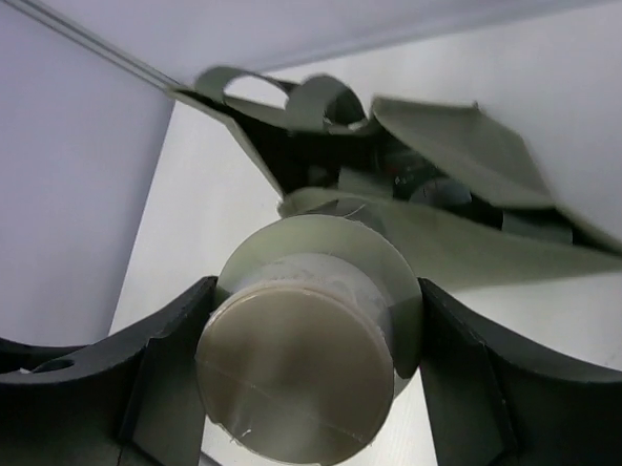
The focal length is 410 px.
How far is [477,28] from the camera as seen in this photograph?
56.6cm

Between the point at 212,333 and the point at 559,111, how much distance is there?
0.52 metres

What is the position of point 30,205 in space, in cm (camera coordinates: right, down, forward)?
(-57.4, -5.7, 85.0)

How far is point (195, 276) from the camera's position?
820 mm

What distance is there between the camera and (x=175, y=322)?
0.10 m

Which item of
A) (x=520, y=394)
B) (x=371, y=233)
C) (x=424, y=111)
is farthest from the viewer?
(x=424, y=111)

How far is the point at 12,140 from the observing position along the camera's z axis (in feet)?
2.67

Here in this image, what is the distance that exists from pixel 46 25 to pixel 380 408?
1031 mm

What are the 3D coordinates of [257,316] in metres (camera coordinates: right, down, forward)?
(-0.012, 0.019, 0.094)

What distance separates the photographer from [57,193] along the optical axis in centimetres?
88.3

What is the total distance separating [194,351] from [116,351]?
2.6 centimetres

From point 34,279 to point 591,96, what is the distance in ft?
3.35

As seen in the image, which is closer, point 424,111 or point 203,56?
point 424,111

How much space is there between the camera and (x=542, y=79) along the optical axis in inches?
19.43

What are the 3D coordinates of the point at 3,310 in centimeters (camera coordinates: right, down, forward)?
(-61.6, 15.5, 83.3)

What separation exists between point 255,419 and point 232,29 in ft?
2.54

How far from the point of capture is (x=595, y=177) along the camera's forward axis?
43.2 centimetres

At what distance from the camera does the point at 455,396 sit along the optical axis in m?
0.09

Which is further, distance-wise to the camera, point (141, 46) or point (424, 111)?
point (141, 46)

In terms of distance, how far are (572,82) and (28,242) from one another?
98.7 cm

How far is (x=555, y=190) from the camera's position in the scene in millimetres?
454

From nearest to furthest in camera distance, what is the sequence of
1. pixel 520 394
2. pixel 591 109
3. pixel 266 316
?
pixel 520 394, pixel 266 316, pixel 591 109
